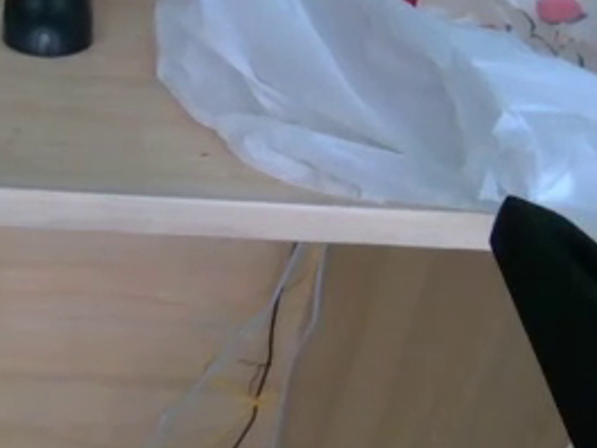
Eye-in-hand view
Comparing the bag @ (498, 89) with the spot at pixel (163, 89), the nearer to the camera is the bag @ (498, 89).
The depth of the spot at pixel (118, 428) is 42 inches.
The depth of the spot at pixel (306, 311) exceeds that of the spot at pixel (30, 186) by 26 inches.
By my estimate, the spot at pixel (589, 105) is 9 inches from the camera.
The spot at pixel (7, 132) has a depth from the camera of 13 inches.
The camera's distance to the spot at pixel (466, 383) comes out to 23 inches.
